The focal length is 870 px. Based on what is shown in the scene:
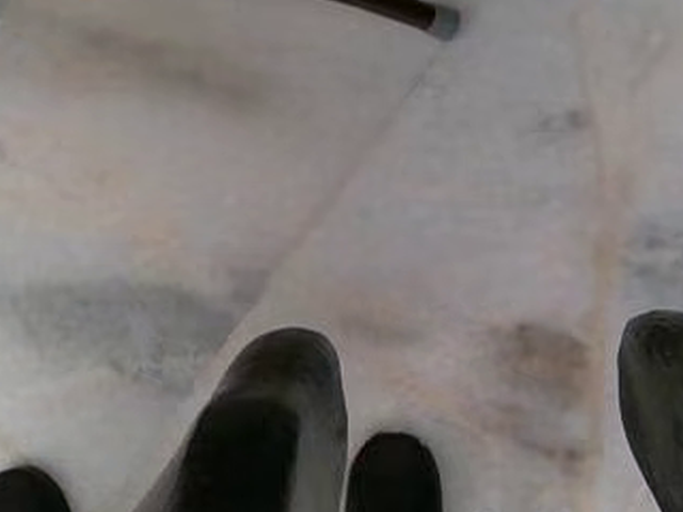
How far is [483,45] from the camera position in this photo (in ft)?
2.24

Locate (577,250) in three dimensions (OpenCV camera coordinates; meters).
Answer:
(0.181, -0.003, 0.650)

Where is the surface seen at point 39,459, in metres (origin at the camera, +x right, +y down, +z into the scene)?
(-0.231, 0.157, 0.678)

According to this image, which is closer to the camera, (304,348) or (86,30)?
(304,348)

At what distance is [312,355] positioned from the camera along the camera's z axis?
0.317ft

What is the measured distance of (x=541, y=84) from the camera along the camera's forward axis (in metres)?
0.67

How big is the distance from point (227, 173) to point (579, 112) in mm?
282

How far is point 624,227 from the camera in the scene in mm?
648

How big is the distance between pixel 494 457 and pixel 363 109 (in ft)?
0.94

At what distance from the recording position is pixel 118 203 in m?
0.70

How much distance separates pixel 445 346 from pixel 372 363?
5.7cm

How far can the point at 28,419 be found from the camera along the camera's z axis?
2.244 feet

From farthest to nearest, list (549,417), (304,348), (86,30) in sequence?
1. (86,30)
2. (549,417)
3. (304,348)

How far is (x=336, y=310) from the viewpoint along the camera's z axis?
2.188 ft

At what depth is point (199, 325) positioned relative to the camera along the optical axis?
2.226ft

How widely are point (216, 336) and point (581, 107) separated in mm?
336

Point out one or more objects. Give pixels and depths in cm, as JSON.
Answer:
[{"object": "tiled floor", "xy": [250, 184], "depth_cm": 69.2}]

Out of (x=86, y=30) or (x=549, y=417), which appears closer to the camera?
(x=549, y=417)
